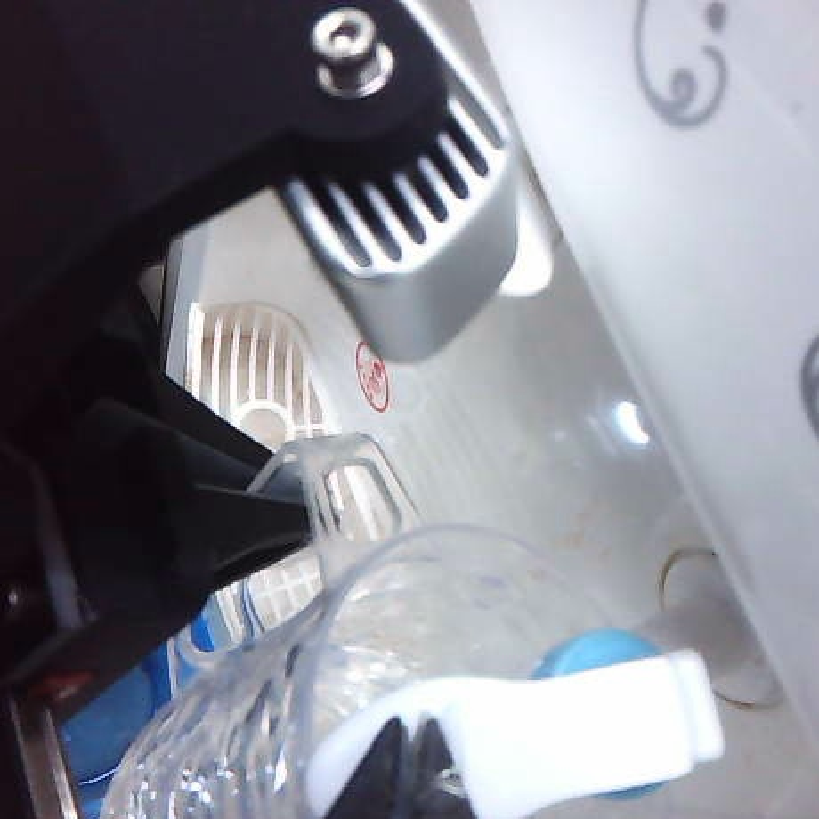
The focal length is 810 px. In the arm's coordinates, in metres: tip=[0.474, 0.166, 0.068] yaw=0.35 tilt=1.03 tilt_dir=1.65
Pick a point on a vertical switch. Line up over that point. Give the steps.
Vertical switch: pixel (568, 730)
Where the gripper would land: (403, 740)
Error right in the image ≈ 0.020 m
Error up in the image ≈ 0.001 m
Image right, in the arm's axes = (cos(yaw), sin(yaw)) = (cos(0.35), sin(0.35)) = (0.939, 0.343)
Image up, in the arm's axes = (-sin(yaw), cos(yaw)) = (-0.343, 0.939)
Move = error right × image right + error up × image up = 0.020 × (0.939, 0.343) + 0.001 × (-0.343, 0.939) = (0.018, 0.008) m
Target = tip + move = (0.474, 0.166) + (0.018, 0.008) = (0.492, 0.174) m
Length of the move = √(0.018² + 0.008²) = 0.01970 m
Lined up before the move (within 0.02 m)? 0.01970 < 0.02, so yes
